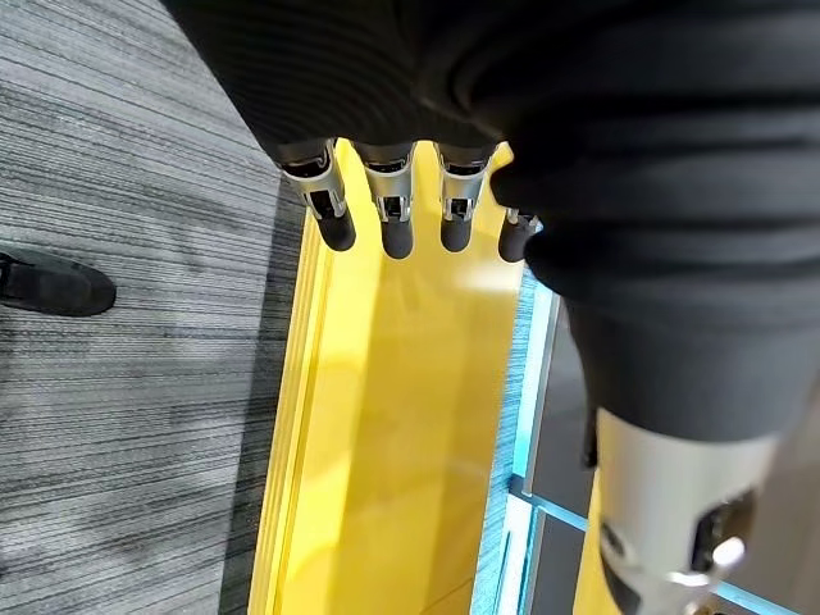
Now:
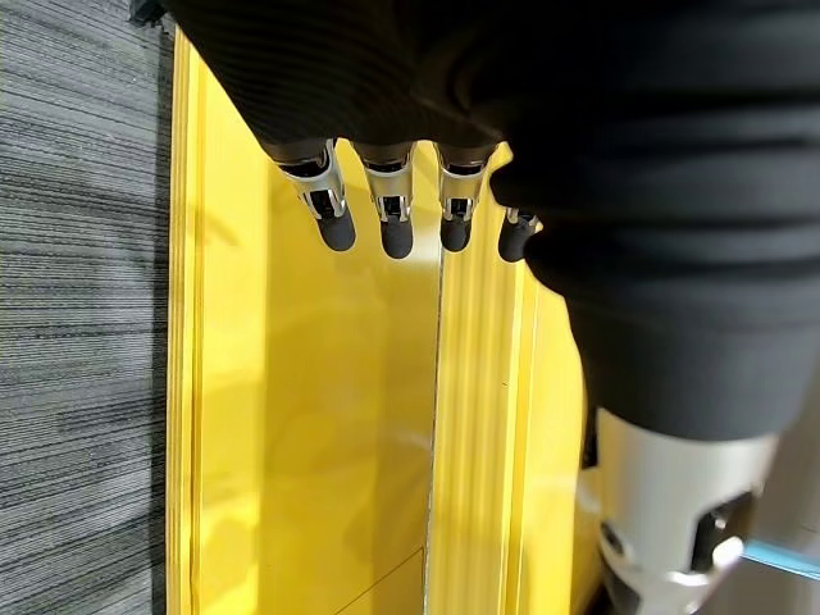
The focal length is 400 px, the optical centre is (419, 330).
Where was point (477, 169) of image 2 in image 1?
on the gripper
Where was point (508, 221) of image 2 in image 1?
on the gripper
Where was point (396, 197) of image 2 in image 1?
on the gripper
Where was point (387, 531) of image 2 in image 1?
[443, 557]
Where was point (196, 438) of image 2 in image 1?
[300, 448]
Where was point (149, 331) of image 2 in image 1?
[253, 339]
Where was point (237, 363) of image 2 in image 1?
[341, 381]
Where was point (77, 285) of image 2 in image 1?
[202, 292]
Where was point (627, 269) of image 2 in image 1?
on the gripper
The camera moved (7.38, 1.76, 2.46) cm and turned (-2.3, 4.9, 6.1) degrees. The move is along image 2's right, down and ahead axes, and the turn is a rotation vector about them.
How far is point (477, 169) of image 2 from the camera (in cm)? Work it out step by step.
Same point in image 1: it moves with the camera, so can't triangulate
Estimated depth ≈ 13.3 cm
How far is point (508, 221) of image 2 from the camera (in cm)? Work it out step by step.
Same point in image 1: it moves with the camera, so can't triangulate
Estimated depth ≈ 15.2 cm
